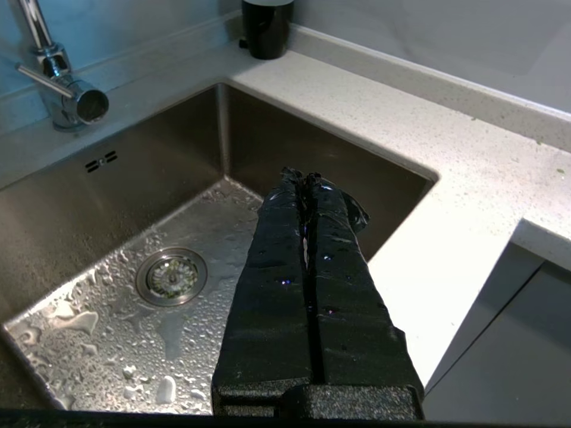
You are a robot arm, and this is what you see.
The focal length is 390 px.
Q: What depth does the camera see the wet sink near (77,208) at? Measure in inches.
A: approx. 21.6 inches
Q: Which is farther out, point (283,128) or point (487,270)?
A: point (283,128)
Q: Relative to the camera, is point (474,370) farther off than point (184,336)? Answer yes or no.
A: yes
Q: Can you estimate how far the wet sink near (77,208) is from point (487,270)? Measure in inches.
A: approx. 20.9 inches
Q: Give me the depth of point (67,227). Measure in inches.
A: approx. 21.6 inches
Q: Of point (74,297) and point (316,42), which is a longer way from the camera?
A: point (316,42)
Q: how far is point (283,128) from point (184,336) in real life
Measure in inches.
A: approx. 14.0 inches
